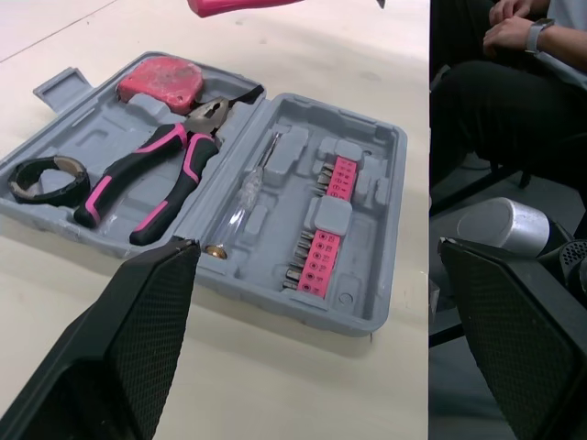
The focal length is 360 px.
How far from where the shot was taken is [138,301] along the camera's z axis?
65 mm

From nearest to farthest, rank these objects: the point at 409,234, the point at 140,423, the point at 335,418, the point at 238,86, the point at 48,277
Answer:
the point at 140,423 → the point at 335,418 → the point at 48,277 → the point at 409,234 → the point at 238,86

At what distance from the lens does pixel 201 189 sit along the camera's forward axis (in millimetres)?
237

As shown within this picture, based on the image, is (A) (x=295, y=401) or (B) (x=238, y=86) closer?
(A) (x=295, y=401)

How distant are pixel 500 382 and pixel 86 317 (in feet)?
0.27

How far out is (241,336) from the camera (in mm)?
192

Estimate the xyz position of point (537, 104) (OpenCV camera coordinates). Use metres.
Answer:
(0.558, -0.276, 0.802)

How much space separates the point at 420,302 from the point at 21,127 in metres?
0.31

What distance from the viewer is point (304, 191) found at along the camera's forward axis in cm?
26.0

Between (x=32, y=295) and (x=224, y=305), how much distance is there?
0.330ft

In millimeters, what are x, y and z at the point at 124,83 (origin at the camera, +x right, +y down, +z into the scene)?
(-135, -114, 287)

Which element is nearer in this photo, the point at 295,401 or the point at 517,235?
the point at 295,401

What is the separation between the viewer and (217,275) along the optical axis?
0.19m

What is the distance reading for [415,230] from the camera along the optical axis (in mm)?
263

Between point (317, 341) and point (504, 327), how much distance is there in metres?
0.14

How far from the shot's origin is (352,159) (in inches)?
10.96

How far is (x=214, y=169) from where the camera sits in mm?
250
